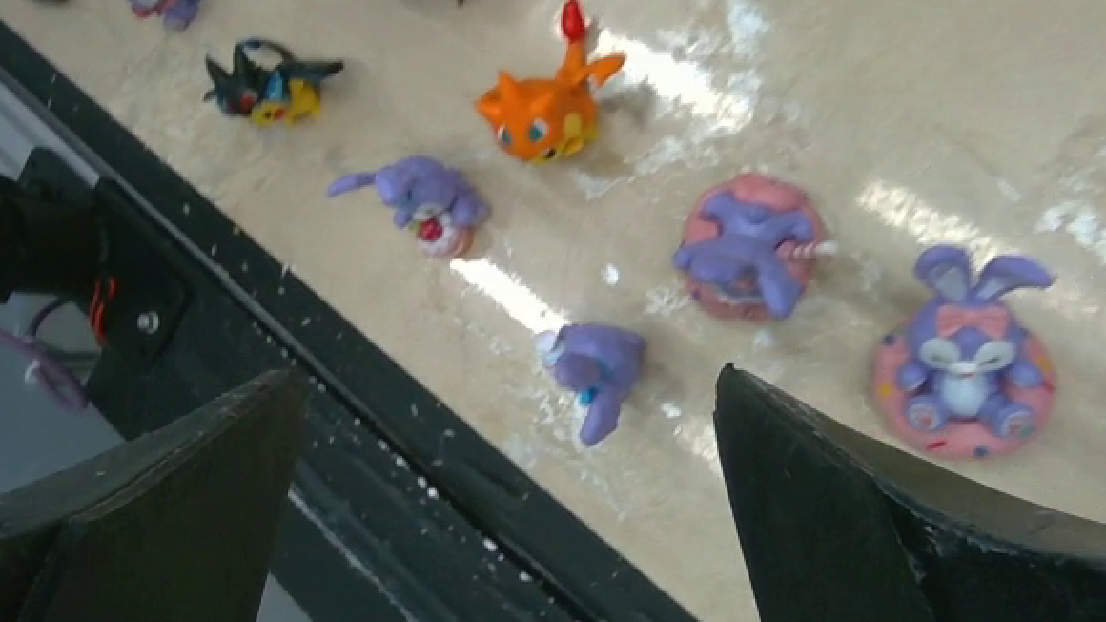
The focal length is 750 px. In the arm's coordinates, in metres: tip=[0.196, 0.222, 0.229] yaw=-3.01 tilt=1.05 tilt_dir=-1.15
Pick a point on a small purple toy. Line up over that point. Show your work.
Small purple toy: pixel (595, 359)
Where the gripper would land: (718, 372)
Gap right in the image ~ -0.039 m
Gap up in the image ~ 0.006 m
Image right, in the arm's axes = (cos(yaw), sin(yaw)) = (cos(-3.01), sin(-3.01)) = (-0.991, -0.131)
Image up, in the arm's axes = (-sin(yaw), cos(yaw)) = (0.131, -0.991)
Move = gap right * image right + gap up * image up = -0.039 * (-0.991, -0.131) + 0.006 * (0.131, -0.991) = (0.039, -0.001) m
New position = tip + move = (0.196, 0.222) + (0.039, -0.001) = (0.235, 0.221) m
Distance to move = sqrt(0.039**2 + (-0.001)**2) = 0.039 m
Already lined up (within 0.02 m)? 0.039 >= 0.02, so no
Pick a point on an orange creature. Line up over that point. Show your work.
Orange creature: pixel (544, 117)
Where the gripper would land: (718, 372)
Gap right in the image ~ -0.059 m
Gap up in the image ~ 0.111 m
Image right, in the arm's axes = (cos(yaw), sin(yaw)) = (cos(-3.01), sin(-3.01)) = (-0.991, -0.131)
Image up, in the arm's axes = (-sin(yaw), cos(yaw)) = (0.131, -0.991)
Move = gap right * image right + gap up * image up = -0.059 * (-0.991, -0.131) + 0.111 * (0.131, -0.991) = (0.073, -0.102) m
New position = tip + move = (0.196, 0.222) + (0.073, -0.102) = (0.269, 0.120) m
Distance to move = sqrt(0.073**2 + (-0.102)**2) = 0.125 m
Already lined up (within 0.02 m)? 0.125 >= 0.02, so no
